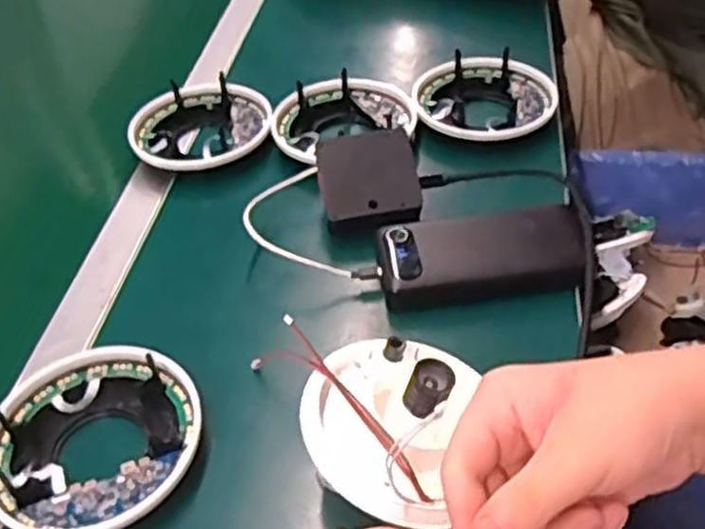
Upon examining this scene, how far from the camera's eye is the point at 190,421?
473 millimetres

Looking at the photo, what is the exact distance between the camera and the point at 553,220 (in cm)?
56.7

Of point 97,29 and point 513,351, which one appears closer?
point 513,351

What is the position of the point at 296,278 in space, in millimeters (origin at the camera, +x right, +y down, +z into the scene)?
(-44, 11, 592)

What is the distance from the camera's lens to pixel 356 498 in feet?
1.268

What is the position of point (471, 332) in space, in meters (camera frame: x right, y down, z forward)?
(0.086, 0.049, 0.544)

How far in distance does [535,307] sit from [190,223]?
298 millimetres

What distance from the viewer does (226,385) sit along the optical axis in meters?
0.507

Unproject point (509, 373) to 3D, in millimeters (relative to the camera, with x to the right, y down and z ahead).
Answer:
(74, 51, 356)

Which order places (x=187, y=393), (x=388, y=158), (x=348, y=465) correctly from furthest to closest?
(x=388, y=158)
(x=187, y=393)
(x=348, y=465)

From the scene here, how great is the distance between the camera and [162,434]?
465mm

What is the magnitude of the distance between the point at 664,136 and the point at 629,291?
0.271 m

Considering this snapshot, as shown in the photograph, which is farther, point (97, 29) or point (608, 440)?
point (97, 29)

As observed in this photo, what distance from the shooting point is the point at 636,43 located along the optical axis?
990mm

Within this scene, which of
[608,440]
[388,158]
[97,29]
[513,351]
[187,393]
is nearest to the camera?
[608,440]

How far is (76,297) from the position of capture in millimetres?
593

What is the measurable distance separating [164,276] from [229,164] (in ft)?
0.442

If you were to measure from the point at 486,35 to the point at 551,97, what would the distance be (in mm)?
245

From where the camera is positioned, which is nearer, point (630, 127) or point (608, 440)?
point (608, 440)

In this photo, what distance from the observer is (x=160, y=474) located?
447 millimetres

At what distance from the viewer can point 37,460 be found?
1.506 feet

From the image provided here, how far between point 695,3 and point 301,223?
1.978 ft

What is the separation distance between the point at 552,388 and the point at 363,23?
0.748m
